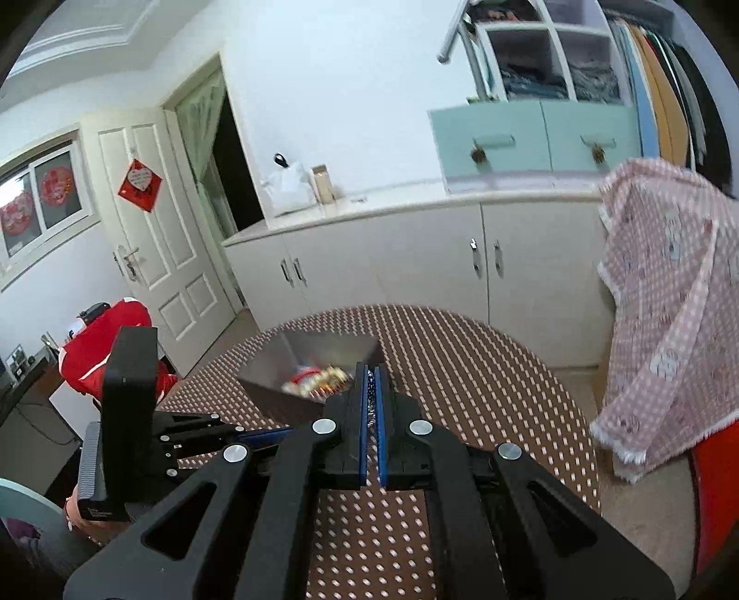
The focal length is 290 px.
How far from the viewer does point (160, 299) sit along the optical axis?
1565 mm

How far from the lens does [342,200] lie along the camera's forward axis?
126.3 centimetres

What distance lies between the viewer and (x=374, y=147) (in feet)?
3.86

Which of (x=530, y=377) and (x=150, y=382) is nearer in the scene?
(x=150, y=382)

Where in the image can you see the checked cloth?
(670, 300)

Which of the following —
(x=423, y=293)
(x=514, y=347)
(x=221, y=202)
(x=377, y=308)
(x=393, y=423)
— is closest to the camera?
(x=393, y=423)

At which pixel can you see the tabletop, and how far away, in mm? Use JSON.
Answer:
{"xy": [485, 393], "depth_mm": 266}

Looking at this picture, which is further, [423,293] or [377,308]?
[423,293]

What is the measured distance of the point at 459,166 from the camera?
80.5 centimetres

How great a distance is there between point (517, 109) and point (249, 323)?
219.6 cm

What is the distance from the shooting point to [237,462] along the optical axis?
0.199 ft

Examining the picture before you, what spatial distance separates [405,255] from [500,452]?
0.90 m

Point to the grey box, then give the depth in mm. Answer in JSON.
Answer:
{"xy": [310, 359], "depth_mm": 357}

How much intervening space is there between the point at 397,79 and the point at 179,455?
1370mm

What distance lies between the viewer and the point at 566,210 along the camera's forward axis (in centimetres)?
65.9

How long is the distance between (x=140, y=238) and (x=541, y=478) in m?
2.08

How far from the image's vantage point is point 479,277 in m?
0.88

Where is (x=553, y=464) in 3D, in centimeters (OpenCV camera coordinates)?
(15.3, 13.4, 17.1)

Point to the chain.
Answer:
(370, 416)

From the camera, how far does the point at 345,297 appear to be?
3.661 ft

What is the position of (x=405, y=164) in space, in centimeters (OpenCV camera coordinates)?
(16.9, -61.7, 117.5)
